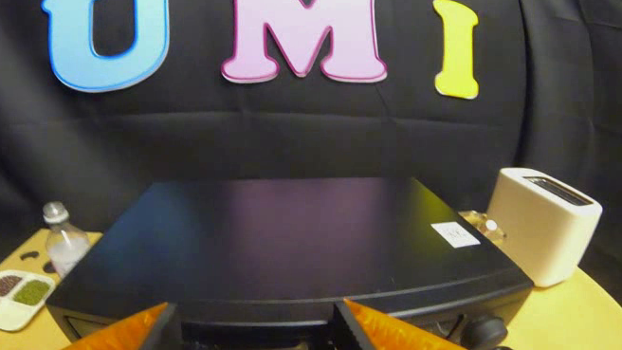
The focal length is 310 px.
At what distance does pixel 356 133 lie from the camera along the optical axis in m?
0.677

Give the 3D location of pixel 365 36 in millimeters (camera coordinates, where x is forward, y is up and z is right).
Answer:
(607, 341, 131)

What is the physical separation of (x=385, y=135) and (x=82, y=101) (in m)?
0.674

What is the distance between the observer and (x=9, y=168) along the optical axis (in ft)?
1.567

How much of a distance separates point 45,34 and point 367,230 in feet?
2.474

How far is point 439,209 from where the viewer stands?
0.900ft

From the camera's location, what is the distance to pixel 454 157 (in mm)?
765

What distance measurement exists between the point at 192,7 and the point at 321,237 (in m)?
0.570

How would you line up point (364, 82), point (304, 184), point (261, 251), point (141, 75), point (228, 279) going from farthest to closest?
point (364, 82) → point (141, 75) → point (304, 184) → point (261, 251) → point (228, 279)

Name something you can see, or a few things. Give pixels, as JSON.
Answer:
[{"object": "wooden table", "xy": [586, 325]}]

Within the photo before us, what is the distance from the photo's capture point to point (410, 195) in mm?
301

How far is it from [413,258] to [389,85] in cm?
55.3

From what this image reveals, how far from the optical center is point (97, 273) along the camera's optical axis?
0.159 metres

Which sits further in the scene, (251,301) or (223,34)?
(223,34)

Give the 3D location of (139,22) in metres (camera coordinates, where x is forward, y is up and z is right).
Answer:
(0.483, 0.361, -0.325)

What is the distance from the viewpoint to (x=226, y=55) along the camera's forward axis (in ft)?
1.828

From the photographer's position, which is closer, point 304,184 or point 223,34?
point 304,184

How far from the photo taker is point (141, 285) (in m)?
0.157
